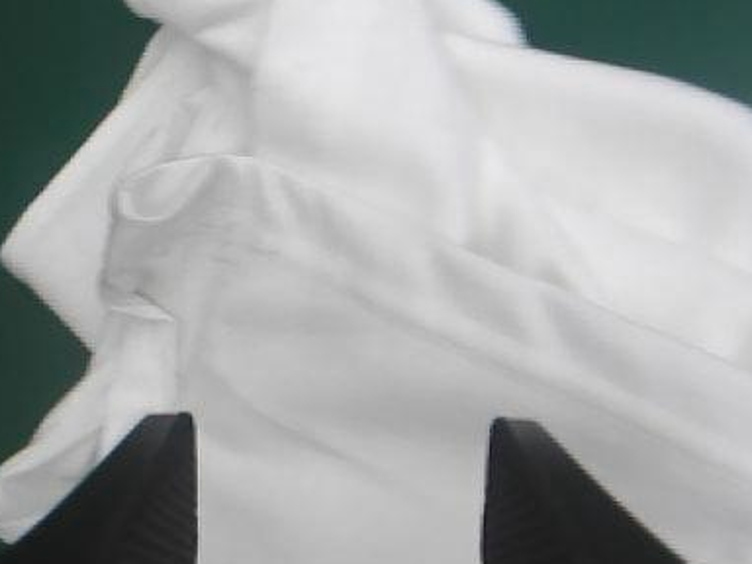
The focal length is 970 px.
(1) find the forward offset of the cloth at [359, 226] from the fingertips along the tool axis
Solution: 0.141 m
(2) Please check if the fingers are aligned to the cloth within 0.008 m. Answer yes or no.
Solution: No
